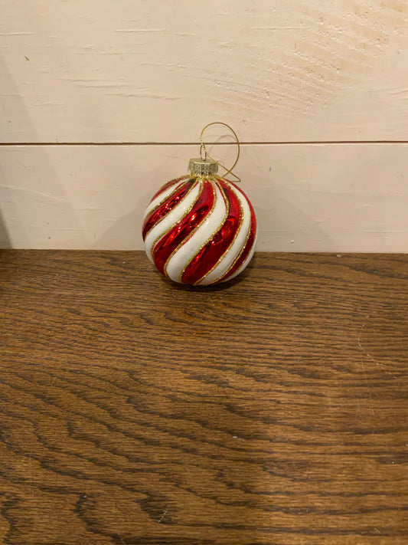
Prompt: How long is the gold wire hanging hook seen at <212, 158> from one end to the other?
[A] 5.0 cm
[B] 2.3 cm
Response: A

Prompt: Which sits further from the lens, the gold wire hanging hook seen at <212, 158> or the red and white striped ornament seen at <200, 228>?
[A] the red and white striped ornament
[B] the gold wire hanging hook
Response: B

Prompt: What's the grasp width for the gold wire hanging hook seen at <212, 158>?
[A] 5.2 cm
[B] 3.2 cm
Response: B

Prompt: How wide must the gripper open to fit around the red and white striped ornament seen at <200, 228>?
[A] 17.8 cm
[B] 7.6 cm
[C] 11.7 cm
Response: B

